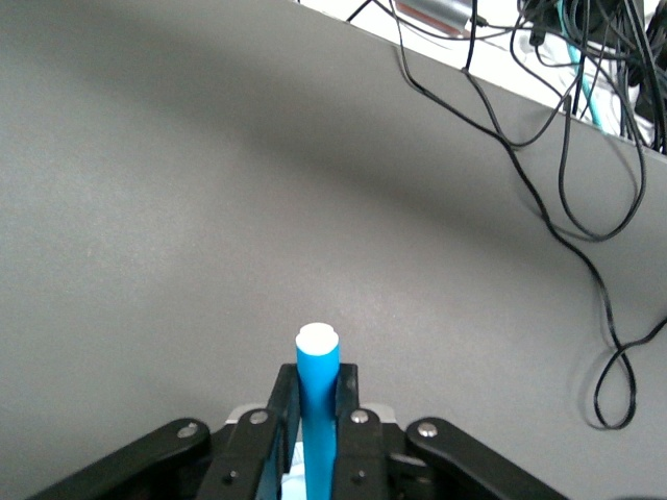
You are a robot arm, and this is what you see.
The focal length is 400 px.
Measured point to point, point (x=587, y=423) and the blue marker at (x=317, y=359) are 32.8 cm apart.
The picture puts the blue marker at (x=317, y=359) at a depth of 14.4 cm.
Of point (x=197, y=31) and point (x=215, y=193), the one in front from the camera's view is point (x=215, y=193).
The distance from the camera to point (x=424, y=368) is 34.5 cm.
Point (x=587, y=423) appears at a camera distance of 35.1 cm.
Behind point (x=615, y=402), at a greater camera distance, sits point (x=569, y=72), by 12.4 cm.
Point (x=424, y=368) lies at a distance from point (x=509, y=170) of about 23.0 cm.
